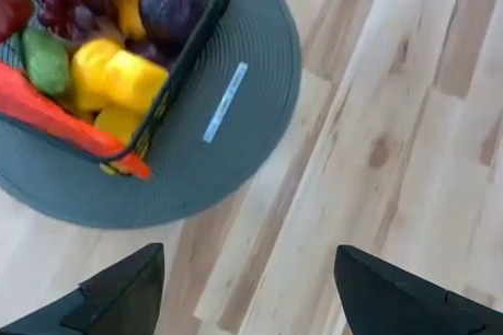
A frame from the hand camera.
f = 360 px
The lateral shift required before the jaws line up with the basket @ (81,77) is 12.8 cm left.
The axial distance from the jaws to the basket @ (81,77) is 20.8 cm.
